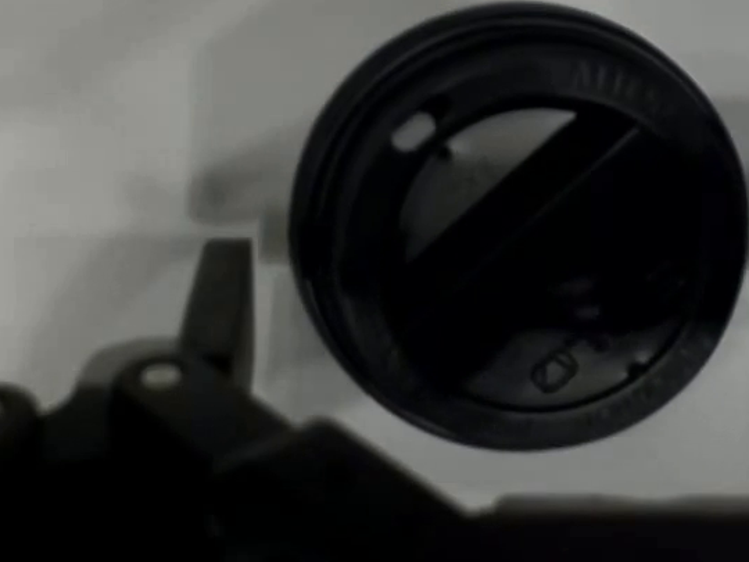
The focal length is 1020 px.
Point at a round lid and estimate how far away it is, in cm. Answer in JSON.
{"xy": [518, 228], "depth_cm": 15.8}
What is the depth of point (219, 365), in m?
0.126
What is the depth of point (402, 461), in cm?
18.6
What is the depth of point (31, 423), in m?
0.108
